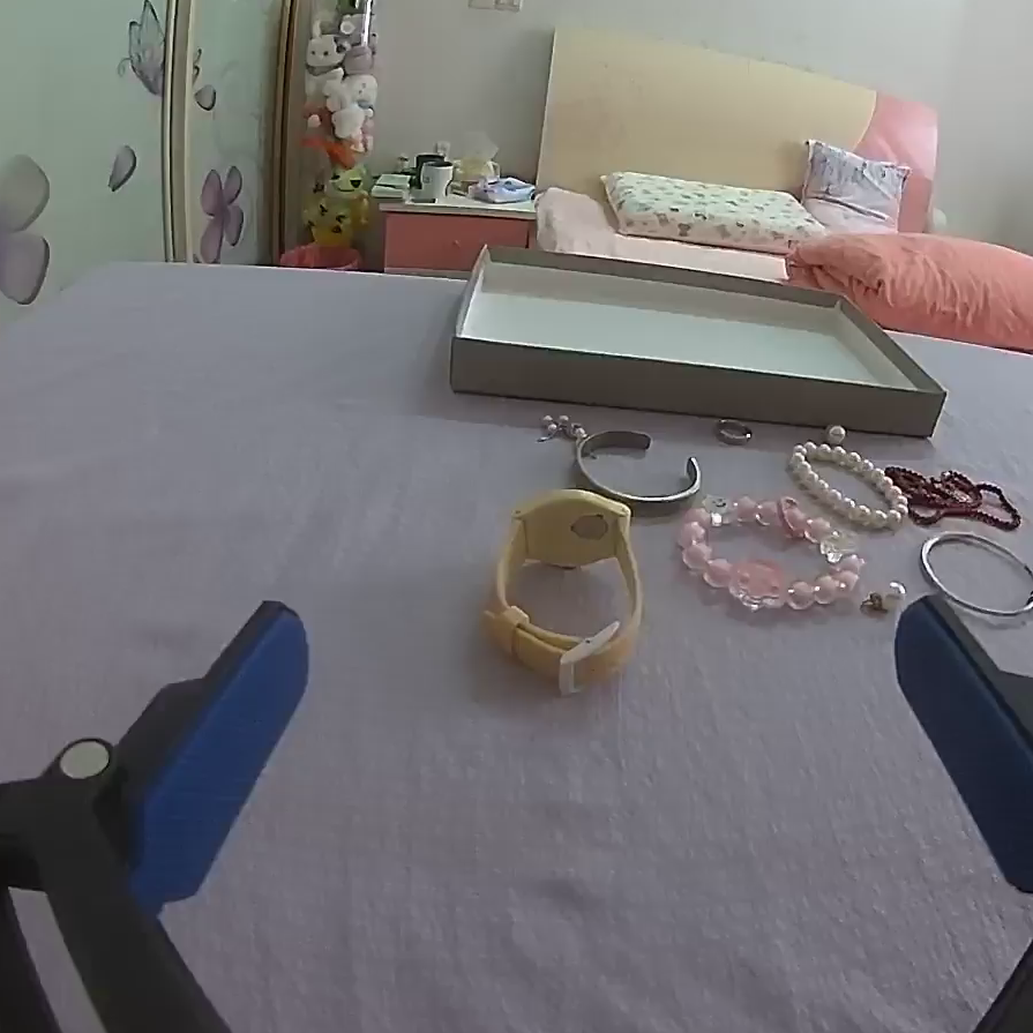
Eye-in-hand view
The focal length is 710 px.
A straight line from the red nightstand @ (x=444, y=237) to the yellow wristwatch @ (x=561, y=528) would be 75.6 inches long.
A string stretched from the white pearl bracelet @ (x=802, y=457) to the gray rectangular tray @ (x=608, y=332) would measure 7.7 inches.
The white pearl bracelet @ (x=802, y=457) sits 15.8 inches from the camera.
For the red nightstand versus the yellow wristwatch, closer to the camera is the yellow wristwatch.
